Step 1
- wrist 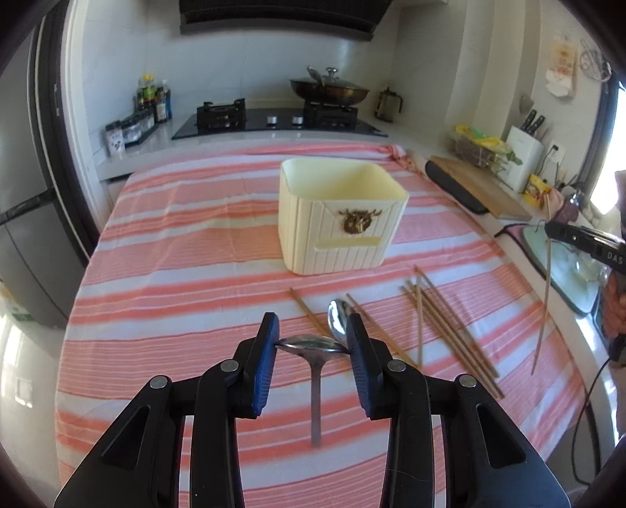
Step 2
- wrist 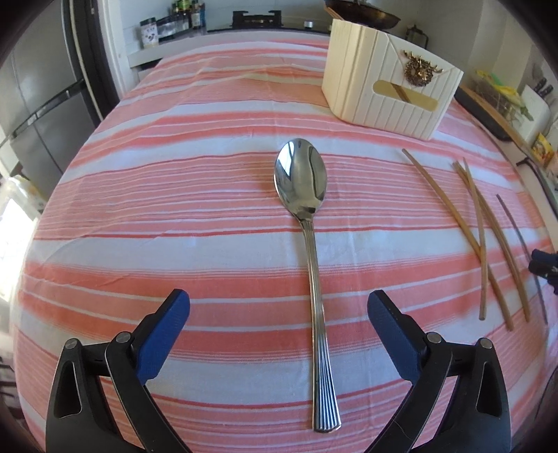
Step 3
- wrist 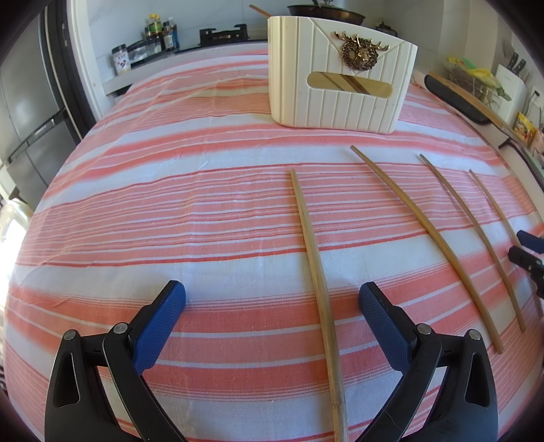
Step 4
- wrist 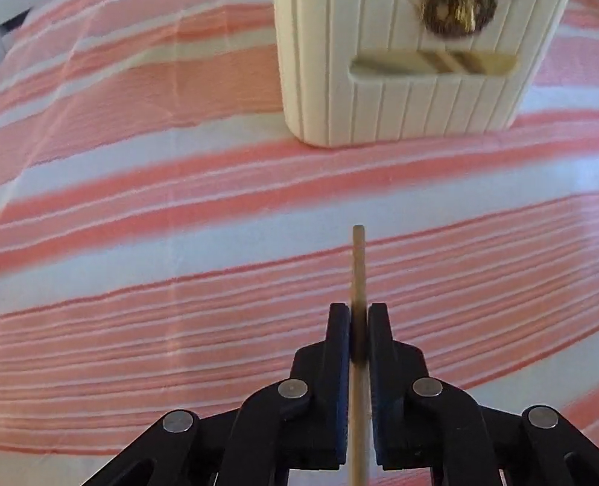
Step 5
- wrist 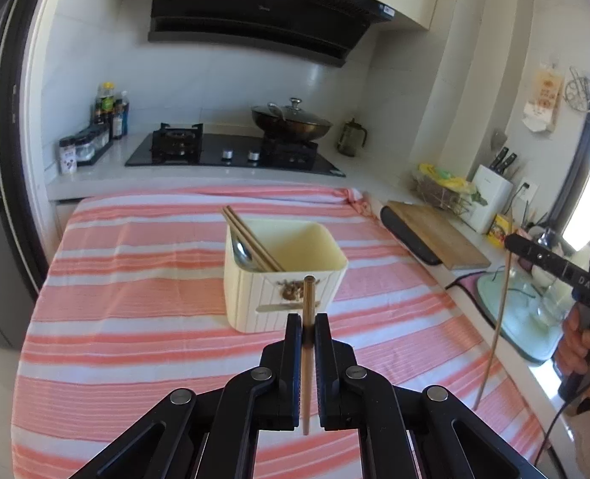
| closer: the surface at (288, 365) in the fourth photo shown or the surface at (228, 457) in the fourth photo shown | the surface at (228, 457) in the fourth photo shown |
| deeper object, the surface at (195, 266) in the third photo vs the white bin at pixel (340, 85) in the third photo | the white bin at pixel (340, 85) in the third photo |
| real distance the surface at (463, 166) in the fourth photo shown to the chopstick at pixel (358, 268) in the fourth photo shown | 0.113 m |
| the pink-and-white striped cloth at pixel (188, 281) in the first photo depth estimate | 0.310 m |
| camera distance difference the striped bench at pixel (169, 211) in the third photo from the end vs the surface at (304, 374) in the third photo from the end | 0.061 m |
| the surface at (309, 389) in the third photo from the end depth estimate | 0.079 m |
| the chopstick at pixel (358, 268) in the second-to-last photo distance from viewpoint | 0.138 m |
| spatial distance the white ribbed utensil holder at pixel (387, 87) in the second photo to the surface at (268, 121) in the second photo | 0.144 m |
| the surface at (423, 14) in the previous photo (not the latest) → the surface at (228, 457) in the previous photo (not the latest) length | 0.176 m |
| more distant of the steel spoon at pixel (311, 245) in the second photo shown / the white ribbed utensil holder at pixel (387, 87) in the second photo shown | the white ribbed utensil holder |
